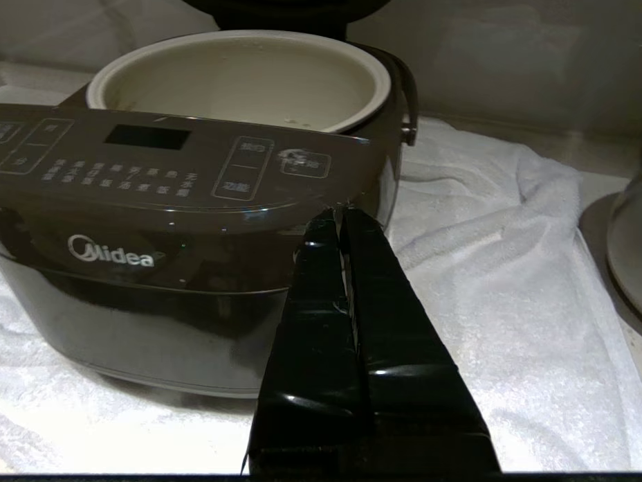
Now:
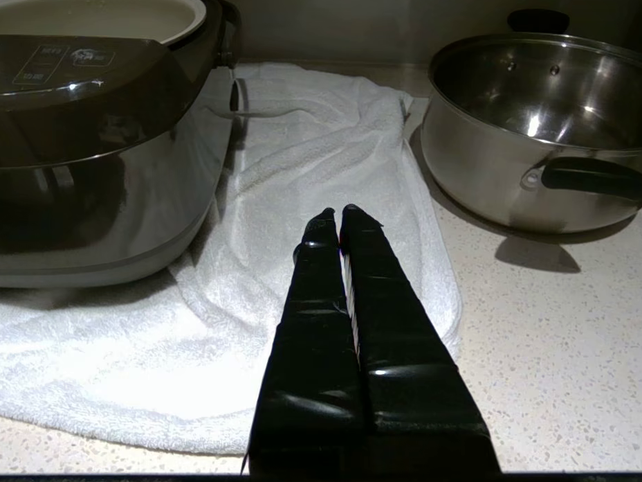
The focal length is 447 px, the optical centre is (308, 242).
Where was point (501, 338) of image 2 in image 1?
out of view
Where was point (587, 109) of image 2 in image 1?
out of view
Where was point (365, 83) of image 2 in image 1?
[526, 153]
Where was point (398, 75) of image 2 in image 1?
[562, 144]
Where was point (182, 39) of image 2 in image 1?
[369, 117]
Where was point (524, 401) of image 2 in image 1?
out of view
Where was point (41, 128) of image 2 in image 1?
[238, 254]
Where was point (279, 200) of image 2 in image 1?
[434, 295]
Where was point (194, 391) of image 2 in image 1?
out of view
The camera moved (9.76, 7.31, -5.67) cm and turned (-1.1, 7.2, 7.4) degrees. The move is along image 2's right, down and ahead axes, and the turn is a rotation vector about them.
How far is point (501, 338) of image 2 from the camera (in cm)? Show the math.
Same point in image 1: out of view, so can't triangulate
Estimated depth ≈ 37.4 cm
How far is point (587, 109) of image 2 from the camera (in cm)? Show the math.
Same point in image 1: out of view, so can't triangulate
Estimated depth ≈ 52.3 cm
